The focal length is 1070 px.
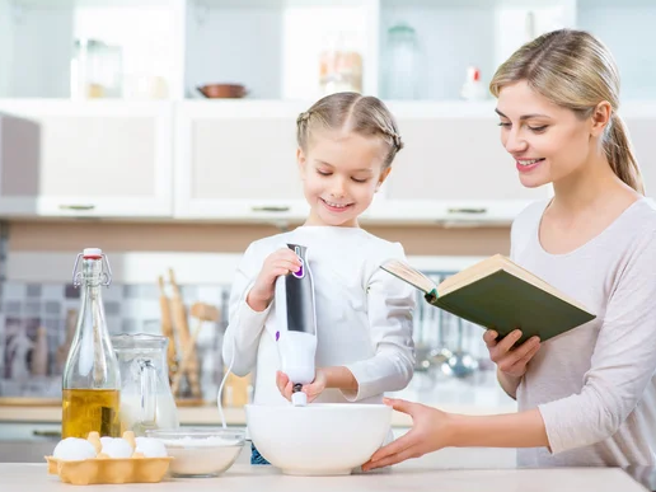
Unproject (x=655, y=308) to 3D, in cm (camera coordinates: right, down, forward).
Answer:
(49, 9, 159)

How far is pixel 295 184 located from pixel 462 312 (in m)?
2.16

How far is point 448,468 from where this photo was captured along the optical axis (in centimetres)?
160

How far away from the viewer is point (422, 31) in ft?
13.3

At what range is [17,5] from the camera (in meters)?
4.02

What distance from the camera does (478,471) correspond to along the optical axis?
152cm

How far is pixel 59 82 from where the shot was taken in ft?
13.5

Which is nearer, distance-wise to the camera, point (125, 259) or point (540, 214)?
point (540, 214)

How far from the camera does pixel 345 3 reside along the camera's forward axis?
4.02 metres

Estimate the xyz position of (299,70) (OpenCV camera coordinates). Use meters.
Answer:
(-0.11, -0.67, 4.09)

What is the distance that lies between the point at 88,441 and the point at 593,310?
2.63 ft

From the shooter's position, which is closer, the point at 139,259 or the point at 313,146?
the point at 313,146

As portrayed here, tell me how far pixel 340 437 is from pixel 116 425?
352 millimetres

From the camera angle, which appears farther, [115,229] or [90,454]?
[115,229]

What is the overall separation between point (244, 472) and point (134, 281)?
2608 millimetres

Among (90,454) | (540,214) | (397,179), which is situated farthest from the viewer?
(397,179)

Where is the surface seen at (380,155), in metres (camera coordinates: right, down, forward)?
(0.09, -0.16, 1.88)

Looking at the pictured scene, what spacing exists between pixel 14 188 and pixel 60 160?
190mm

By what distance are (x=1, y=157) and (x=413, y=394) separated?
5.53 feet

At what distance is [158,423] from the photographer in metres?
1.55

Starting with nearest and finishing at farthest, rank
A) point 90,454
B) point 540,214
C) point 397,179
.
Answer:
point 90,454 < point 540,214 < point 397,179

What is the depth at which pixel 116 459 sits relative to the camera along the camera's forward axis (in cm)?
137

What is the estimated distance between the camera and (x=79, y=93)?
12.6 feet
